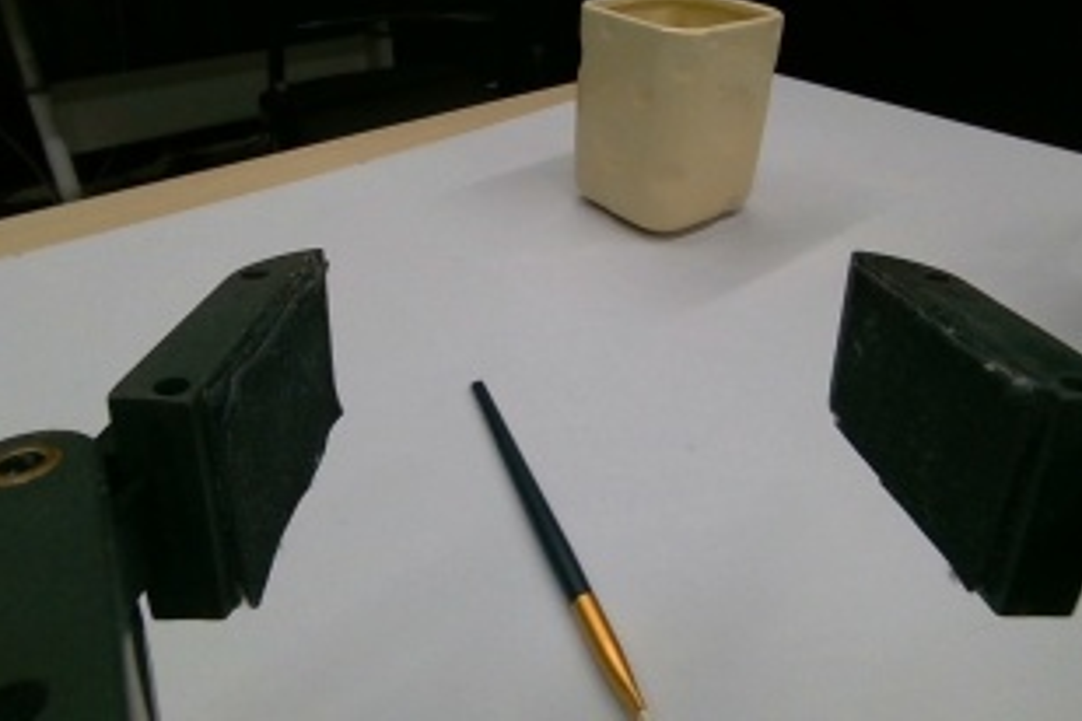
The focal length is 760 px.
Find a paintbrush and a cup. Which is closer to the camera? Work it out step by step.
Paintbrush: at (558, 544), depth ≈ 22.8 cm
Cup: at (670, 110), depth ≈ 36.5 cm
Depths: 22.8 < 36.5
Closer to the camera: paintbrush
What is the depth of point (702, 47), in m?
0.35
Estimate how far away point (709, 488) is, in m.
0.26
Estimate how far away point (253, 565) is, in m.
0.08
